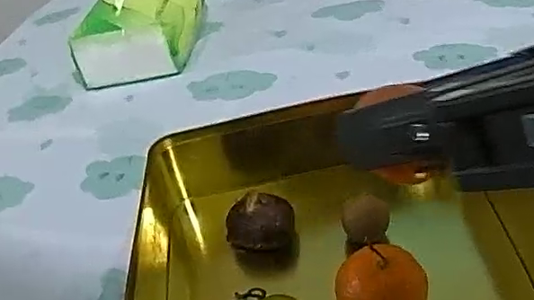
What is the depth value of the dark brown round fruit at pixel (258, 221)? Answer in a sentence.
The dark brown round fruit at pixel (258, 221) sits 0.275 m from the camera.
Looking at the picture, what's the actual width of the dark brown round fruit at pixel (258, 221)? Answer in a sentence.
Edge to edge, the dark brown round fruit at pixel (258, 221) spans 0.035 m.
